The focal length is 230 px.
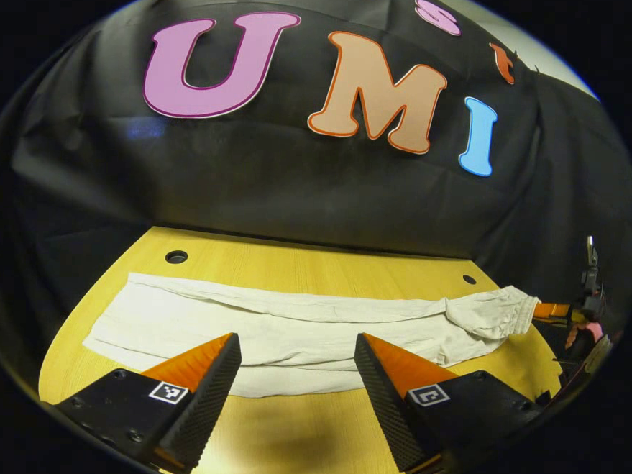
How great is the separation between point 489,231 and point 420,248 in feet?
1.026

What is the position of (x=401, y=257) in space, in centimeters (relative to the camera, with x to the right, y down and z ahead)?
(25.8, 6.7, 65.6)

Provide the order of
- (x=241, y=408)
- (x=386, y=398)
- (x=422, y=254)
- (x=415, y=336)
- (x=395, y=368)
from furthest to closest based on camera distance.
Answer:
(x=422, y=254)
(x=415, y=336)
(x=241, y=408)
(x=395, y=368)
(x=386, y=398)

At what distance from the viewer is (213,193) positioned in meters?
0.468

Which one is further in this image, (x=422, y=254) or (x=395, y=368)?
(x=422, y=254)

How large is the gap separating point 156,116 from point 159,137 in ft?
0.183

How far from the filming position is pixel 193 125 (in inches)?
13.96

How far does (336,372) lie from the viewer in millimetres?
259

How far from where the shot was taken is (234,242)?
0.569 meters

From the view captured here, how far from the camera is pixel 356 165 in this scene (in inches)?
18.88

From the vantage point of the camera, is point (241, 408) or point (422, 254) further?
point (422, 254)

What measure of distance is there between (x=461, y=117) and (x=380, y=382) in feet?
2.182

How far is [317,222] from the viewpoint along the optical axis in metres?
0.557

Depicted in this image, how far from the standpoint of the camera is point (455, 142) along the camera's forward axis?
47.7 cm

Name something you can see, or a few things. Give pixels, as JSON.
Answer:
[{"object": "yellow wooden table", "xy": [287, 438]}]

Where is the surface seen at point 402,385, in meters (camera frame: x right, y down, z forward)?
(0.042, 0.077, 0.080)

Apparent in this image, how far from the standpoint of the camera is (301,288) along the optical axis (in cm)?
45.3

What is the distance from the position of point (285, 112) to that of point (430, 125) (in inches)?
13.40
